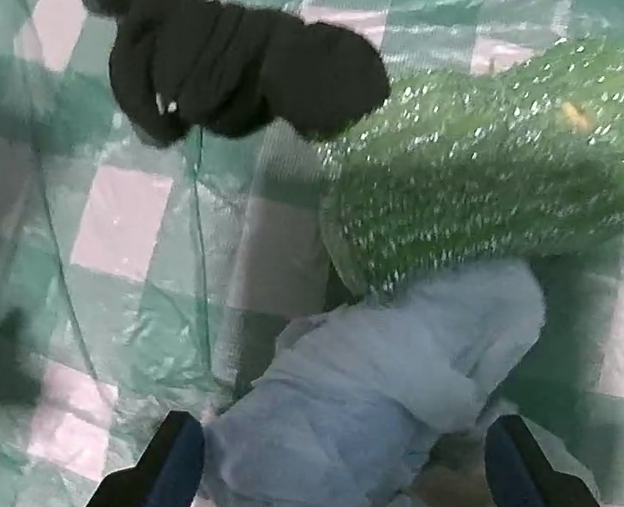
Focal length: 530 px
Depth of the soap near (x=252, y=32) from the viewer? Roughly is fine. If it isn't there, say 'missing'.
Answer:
missing
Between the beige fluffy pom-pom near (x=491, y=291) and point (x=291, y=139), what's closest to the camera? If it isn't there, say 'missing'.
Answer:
missing
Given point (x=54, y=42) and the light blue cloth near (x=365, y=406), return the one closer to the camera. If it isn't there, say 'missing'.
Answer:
the light blue cloth near (x=365, y=406)
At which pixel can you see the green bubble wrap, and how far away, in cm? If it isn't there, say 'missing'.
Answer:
(x=502, y=165), 13 cm
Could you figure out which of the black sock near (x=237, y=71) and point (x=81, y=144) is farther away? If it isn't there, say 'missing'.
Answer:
point (x=81, y=144)
